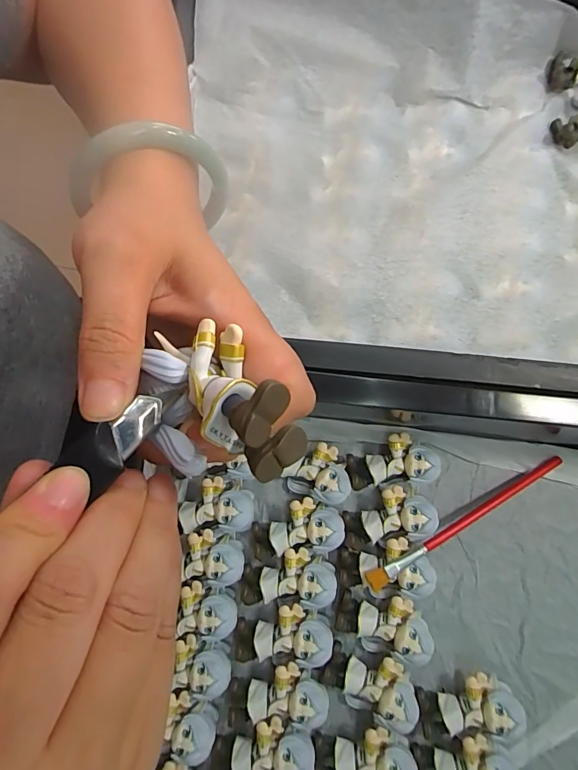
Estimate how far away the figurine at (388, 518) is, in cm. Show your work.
Edges: (343, 520), (436, 510)
Real size: about 6.5 cm
Size in the image = sqrt((436 - 343)^2 + (520 - 510)^2) = 94 px
Focal length: about 410 px
Depth = focal length * real size / size in the image = 410 * 6.5 / 94 = 28.4 cm
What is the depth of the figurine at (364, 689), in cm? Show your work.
Edges: (324, 668), (419, 720)
Real size: about 6.9 cm
Size in the image = sqrt((419 - 324)^2 + (720 - 668)^2) = 108 px
Depth = focal length * real size / size in the image = 410 * 6.9 / 108 = 26.2 cm
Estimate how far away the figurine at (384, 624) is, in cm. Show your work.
Edges: (335, 614), (434, 643)
Real size: about 6.8 cm
Size in the image = sqrt((434 - 335)^2 + (643 - 614)^2) = 103 px
Depth = focal length * real size / size in the image = 410 * 6.8 / 103 = 27.1 cm
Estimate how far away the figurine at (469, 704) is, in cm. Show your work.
Edges: (419, 723), (526, 716)
Real size: about 6.9 cm
Size in the image = sqrt((526 - 419)^2 + (723 - 716)^2) = 107 px
Depth = focal length * real size / size in the image = 410 * 6.9 / 107 = 26.4 cm
